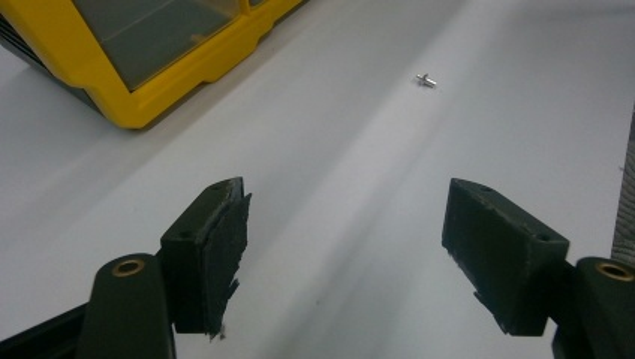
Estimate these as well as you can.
<question>From where the camera stands, is the box seen at <135, 51> or the spot at pixel <586, 299> closer?</question>
<answer>The spot at pixel <586, 299></answer>
<question>Tell me how far into the scene the table seen at <337, 186> sits, measured from the camera. Roughly is fine.</question>
<answer>Around 22 cm</answer>
<question>distance the box seen at <135, 51> and the table seen at <337, 186>
Roughly is fine.</question>
<answer>Around 16 cm</answer>
<question>What is the Euclidean distance between the spot at pixel <255, 225> and the spot at pixel <586, 299>? Roughly is fine.</question>
<answer>Around 17 cm</answer>
<question>Q: distance between the spot at pixel <301, 222> and the spot at pixel <153, 169>? Roughly is fine.</question>
<answer>Around 11 cm</answer>
